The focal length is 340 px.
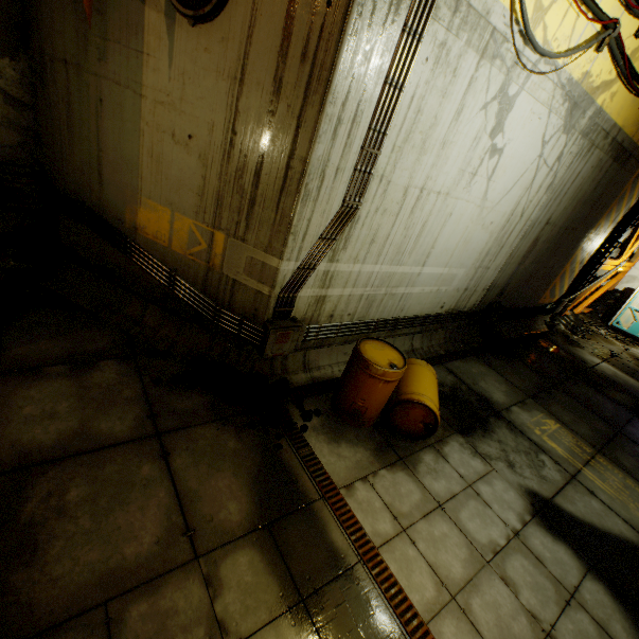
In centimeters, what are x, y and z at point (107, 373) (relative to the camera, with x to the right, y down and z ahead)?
(-291, 74, 457)

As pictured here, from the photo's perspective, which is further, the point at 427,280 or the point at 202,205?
the point at 427,280

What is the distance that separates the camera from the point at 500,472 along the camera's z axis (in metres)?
5.41

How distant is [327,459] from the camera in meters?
4.55

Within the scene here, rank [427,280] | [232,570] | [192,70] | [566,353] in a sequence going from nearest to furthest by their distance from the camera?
1. [232,570]
2. [192,70]
3. [427,280]
4. [566,353]

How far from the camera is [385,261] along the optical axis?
5572 mm

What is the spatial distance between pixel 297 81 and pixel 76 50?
3025mm

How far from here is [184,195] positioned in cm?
452

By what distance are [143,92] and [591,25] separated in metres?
6.26

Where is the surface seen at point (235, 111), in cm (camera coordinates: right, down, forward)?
(-96, -236, 388)

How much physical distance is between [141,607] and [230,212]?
4.13 meters

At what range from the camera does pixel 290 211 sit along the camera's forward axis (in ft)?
13.5

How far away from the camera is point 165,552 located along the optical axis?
308cm

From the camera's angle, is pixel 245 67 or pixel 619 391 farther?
pixel 619 391

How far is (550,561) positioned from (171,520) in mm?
4675

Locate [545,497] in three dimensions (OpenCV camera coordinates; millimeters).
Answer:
(3475, 2749, 5254)

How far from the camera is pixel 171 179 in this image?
450cm

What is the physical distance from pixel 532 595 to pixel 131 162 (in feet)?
24.0

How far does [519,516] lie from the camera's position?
4779 millimetres

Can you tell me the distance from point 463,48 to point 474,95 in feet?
2.15

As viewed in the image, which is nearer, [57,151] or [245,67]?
[245,67]

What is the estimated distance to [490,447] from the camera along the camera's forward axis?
5.83m

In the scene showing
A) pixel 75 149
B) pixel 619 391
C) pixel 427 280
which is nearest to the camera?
pixel 75 149
